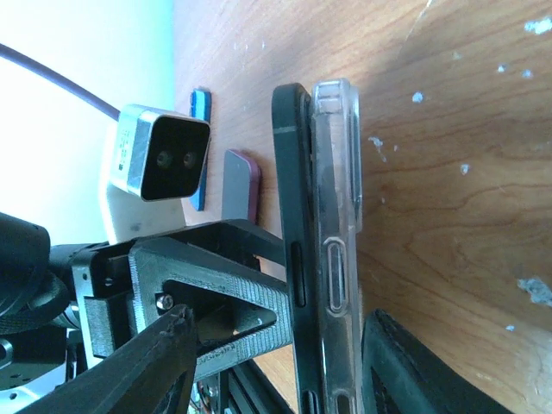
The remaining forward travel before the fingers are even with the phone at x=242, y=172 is 175 millimeters.
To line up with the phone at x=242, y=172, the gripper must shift left.
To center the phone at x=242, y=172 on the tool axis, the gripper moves 30 millimeters left and 26 millimeters down.
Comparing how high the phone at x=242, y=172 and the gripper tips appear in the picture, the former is higher.
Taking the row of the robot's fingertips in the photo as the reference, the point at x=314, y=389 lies below it.
